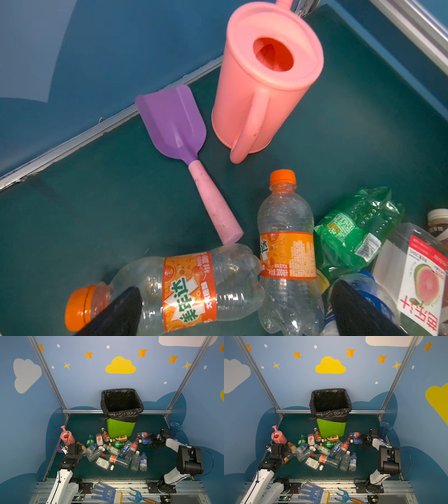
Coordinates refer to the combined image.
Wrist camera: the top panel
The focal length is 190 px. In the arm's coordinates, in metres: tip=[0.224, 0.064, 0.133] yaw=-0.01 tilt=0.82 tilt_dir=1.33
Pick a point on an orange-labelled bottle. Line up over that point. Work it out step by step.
Orange-labelled bottle: pixel (189, 290)
Where the gripper would land: (211, 280)
Offset right in the picture ≈ -0.018 m
Offset up in the picture ≈ -0.006 m
Picture right, in the arm's axes = (cos(yaw), sin(yaw)) = (cos(-0.01), sin(-0.01)) = (1.000, -0.010)
Picture up, in the arm's axes = (-sin(yaw), cos(yaw)) = (0.010, 1.000)
Move = offset right · picture right + offset up · picture up = -0.018 · (1.000, -0.010) + (-0.006) · (0.010, 1.000) = (-0.018, -0.006) m
New position = tip + move = (0.224, 0.064) + (-0.018, -0.006) = (0.206, 0.058) m
Length of the move = √((-0.018)² + (-0.006)²) = 0.019 m
Lined up before moving (within 0.02 m)? 0.019 < 0.02, so yes
